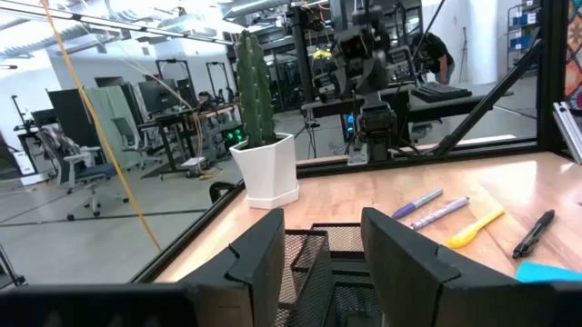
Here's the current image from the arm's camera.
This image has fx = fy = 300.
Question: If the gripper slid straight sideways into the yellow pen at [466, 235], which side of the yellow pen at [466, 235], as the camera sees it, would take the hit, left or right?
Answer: left

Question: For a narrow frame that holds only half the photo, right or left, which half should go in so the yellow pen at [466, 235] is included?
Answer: right

